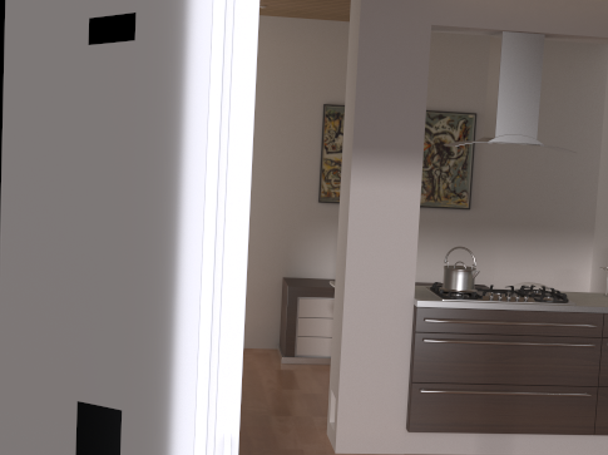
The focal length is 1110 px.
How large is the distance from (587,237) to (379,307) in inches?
147

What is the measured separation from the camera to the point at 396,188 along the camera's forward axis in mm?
6186

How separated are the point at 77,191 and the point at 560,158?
7217 mm

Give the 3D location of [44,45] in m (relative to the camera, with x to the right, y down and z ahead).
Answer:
(-0.59, -0.41, 2.57)

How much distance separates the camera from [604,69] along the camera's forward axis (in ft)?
30.4

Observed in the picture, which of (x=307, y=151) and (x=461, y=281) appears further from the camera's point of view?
(x=307, y=151)

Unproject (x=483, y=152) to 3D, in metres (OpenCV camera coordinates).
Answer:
(1.49, -0.63, 9.21)

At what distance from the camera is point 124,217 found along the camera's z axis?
2627mm

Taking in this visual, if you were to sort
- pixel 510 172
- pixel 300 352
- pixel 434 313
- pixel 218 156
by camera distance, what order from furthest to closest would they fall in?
pixel 510 172, pixel 300 352, pixel 434 313, pixel 218 156

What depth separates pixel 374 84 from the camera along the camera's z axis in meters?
6.12

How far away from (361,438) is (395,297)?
0.83 metres

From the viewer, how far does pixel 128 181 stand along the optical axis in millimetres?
2620

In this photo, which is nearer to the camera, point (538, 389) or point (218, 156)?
point (218, 156)

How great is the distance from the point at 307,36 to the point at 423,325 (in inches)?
139

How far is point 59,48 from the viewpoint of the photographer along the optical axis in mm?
2577

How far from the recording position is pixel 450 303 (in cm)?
620

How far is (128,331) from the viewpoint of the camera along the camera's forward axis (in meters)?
2.65

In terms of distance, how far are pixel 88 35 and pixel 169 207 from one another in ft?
1.42

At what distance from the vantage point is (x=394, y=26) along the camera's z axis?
6101mm

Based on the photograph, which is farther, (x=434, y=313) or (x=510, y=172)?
(x=510, y=172)

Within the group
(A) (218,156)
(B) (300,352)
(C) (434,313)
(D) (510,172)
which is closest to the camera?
(A) (218,156)

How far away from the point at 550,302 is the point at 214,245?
4010 millimetres

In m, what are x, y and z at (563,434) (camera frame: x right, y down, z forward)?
(1.50, 1.20, 6.34)
